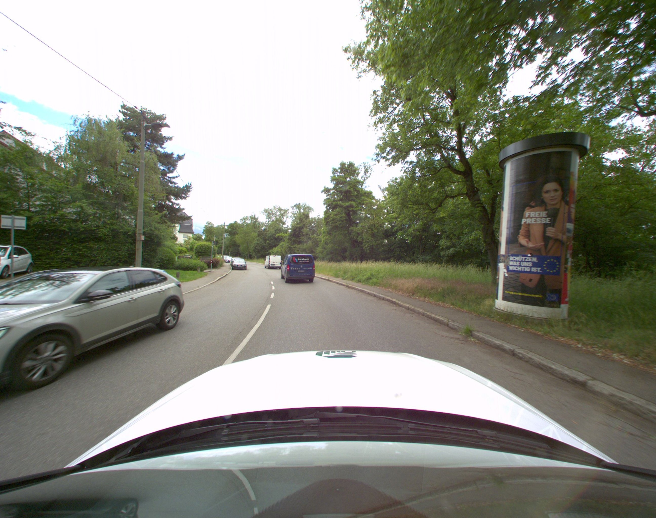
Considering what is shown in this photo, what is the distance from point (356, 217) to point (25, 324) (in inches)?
1103

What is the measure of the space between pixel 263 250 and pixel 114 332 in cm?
7606

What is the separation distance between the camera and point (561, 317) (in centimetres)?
526

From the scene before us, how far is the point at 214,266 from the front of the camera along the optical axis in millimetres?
29285

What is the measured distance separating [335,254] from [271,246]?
39731 mm

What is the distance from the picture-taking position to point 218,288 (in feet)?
45.1

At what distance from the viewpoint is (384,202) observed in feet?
42.4

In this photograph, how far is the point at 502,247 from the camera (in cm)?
607

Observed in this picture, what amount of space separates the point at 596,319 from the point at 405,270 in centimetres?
896

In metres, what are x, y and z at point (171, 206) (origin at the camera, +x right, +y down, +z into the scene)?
(-18.44, -5.79, 28.07)

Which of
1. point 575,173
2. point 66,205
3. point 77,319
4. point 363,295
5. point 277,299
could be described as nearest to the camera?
point 77,319

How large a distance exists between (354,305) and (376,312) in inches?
49.8

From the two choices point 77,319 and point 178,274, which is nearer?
point 77,319

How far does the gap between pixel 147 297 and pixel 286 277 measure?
1096cm

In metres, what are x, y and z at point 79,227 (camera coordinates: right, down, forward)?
(-15.92, -1.85, 15.41)

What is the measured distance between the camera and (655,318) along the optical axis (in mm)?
4104

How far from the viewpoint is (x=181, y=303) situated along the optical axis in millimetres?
6096

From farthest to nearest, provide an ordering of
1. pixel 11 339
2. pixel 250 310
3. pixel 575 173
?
1. pixel 250 310
2. pixel 575 173
3. pixel 11 339

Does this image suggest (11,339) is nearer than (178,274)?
Yes

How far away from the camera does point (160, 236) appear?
17848mm

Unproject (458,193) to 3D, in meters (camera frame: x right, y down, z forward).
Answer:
(5.70, -2.85, 11.13)

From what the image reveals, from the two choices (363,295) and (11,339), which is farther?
(363,295)

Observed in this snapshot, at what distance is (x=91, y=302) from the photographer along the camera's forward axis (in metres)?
3.91
